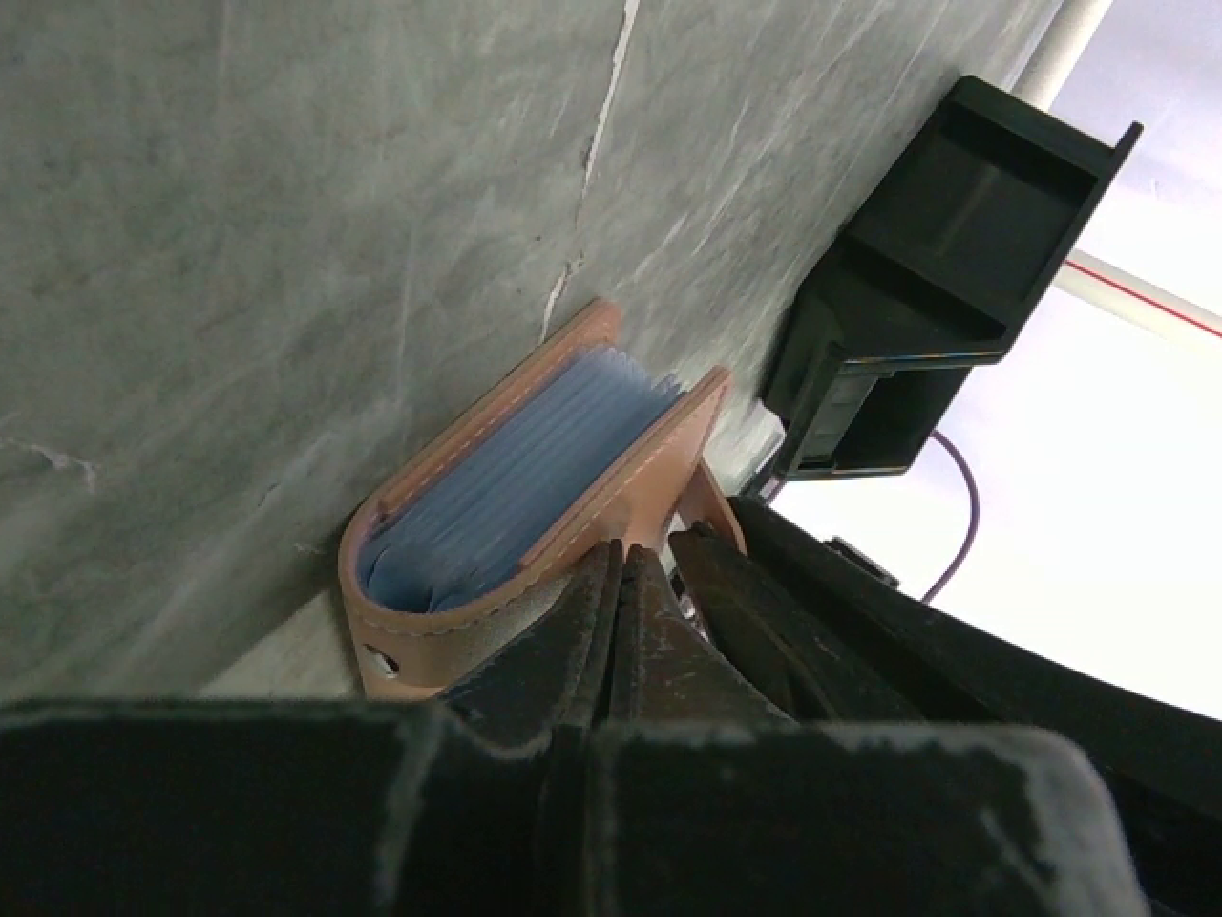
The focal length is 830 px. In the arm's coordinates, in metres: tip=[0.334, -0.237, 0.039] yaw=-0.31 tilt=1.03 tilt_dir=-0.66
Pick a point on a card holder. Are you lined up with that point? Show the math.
Card holder: pixel (564, 469)
Where the gripper would land if lowered straight down: (493, 474)
Gap right in the image ≈ 0.003 m
Gap up in the image ≈ 0.021 m
Image right, in the arm's axes = (cos(yaw), sin(yaw)) = (cos(-0.31), sin(-0.31)) = (0.952, -0.305)
Image up, in the arm's axes = (-sin(yaw), cos(yaw)) = (0.305, 0.952)
Move = gap right × image right + gap up × image up = 0.003 × (0.952, -0.305) + 0.021 × (0.305, 0.952) = (0.009, 0.019) m
New position = tip + move = (0.334, -0.237) + (0.009, 0.019) = (0.343, -0.218) m
Length of the move = √(0.009² + 0.019²) = 0.021 m
Lined up (within 0.02 m)? 0.021 ≥ 0.02, so no
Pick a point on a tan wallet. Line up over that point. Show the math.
Tan wallet: pixel (417, 648)
Where the gripper would land if lowered straight down: (493, 474)
Gap right in the image ≈ -0.033 m
Gap up in the image ≈ 0.026 m (as if seen from straight overhead; perspective puts the point's pixel below the landing spot)
Image right, in the arm's axes = (cos(yaw), sin(yaw)) = (cos(-0.31), sin(-0.31)) = (0.952, -0.305)
Image up, in the arm's axes = (-sin(yaw), cos(yaw)) = (0.305, 0.952)
Move = gap right × image right + gap up × image up = -0.033 × (0.952, -0.305) + 0.026 × (0.305, 0.952) = (-0.023, 0.035) m
New position = tip + move = (0.334, -0.237) + (-0.023, 0.035) = (0.311, -0.202) m
Length of the move = √((-0.023)² + 0.035²) = 0.042 m
Lined up already (within 0.02 m)? 0.042 ≥ 0.02, so no
